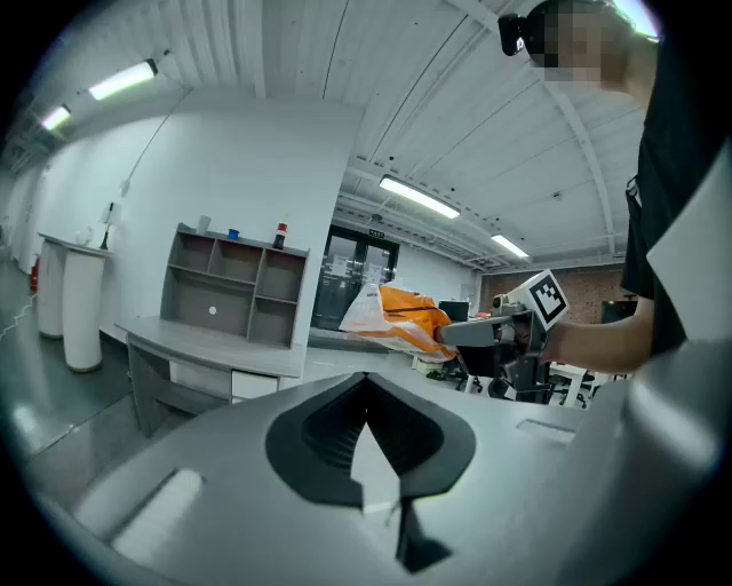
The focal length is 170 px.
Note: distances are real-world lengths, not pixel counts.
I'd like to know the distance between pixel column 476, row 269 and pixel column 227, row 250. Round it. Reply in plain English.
Straight-line distance, pixel column 476, row 269 to pixel column 227, row 250: 590 centimetres.

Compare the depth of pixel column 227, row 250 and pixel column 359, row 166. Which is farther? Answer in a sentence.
Comparing pixel column 359, row 166 and pixel column 227, row 250, the more distant object is pixel column 359, row 166.

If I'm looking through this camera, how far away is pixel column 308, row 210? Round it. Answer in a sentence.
The distance between the lens and pixel column 308, row 210 is 110 centimetres.

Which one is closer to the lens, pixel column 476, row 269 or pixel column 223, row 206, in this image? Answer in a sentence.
Between pixel column 476, row 269 and pixel column 223, row 206, the one that comes first in depth is pixel column 223, row 206.

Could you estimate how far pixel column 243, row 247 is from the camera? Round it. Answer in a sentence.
In this image, the depth of pixel column 243, row 247 is roughly 95 centimetres.

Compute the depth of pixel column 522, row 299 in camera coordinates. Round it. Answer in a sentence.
Looking through the camera, pixel column 522, row 299 is about 20 centimetres away.

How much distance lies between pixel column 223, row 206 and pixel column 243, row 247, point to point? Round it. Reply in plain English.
Straight-line distance, pixel column 223, row 206 to pixel column 243, row 247: 35 centimetres.

